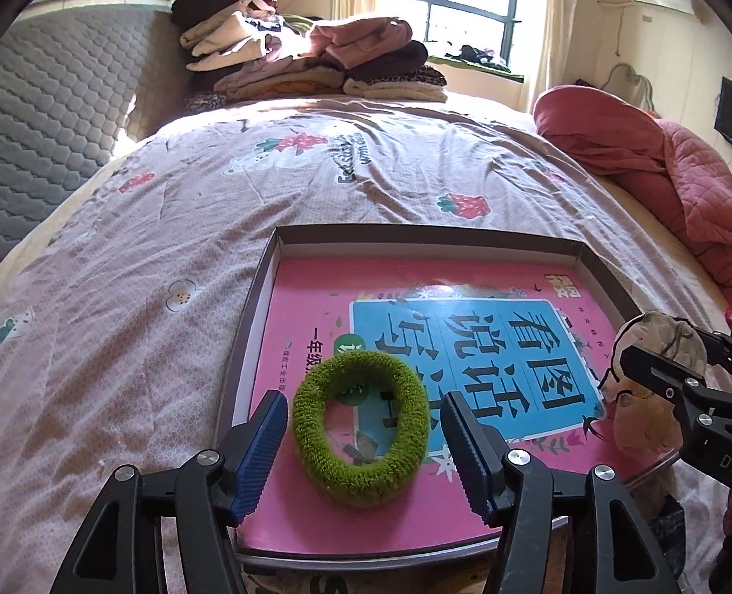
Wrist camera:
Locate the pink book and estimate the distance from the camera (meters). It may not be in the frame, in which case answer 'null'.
313,323, 0.201 metres
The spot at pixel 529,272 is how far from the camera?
0.254 metres
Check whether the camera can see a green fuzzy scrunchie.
yep
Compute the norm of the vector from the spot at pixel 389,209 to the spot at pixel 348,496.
0.277 metres
